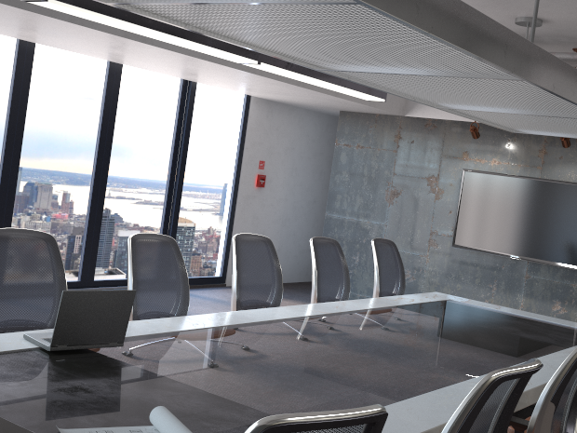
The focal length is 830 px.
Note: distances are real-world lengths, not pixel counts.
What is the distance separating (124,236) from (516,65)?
6464 millimetres

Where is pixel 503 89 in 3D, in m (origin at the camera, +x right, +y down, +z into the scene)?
(1.27, -0.75, 4.81)

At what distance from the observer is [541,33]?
317 inches

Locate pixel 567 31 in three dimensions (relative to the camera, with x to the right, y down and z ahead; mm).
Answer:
(2680, -1780, 7774)

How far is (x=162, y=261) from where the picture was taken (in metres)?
5.10

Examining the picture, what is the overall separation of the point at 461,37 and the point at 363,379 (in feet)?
5.36

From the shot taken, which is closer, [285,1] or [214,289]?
[285,1]

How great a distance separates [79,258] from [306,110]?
427 centimetres

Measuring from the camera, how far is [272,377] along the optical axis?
12.2 feet

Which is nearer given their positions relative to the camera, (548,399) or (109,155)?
(548,399)

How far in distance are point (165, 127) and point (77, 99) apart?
52.2 inches

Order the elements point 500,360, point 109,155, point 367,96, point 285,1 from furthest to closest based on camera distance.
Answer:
point 109,155
point 367,96
point 500,360
point 285,1

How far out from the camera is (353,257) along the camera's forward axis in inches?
429

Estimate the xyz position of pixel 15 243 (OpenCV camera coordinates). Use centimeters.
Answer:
(-142, 14, 438)

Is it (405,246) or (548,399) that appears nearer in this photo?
(548,399)

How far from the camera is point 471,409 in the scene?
101 inches

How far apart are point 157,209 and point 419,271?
3317 millimetres

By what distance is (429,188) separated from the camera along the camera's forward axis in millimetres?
10265

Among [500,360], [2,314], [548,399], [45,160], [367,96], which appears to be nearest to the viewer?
[548,399]

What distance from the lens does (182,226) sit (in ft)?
33.8

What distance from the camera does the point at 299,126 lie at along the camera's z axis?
11.9 m

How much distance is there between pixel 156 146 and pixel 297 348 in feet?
19.3

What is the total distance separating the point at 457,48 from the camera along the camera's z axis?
351 cm
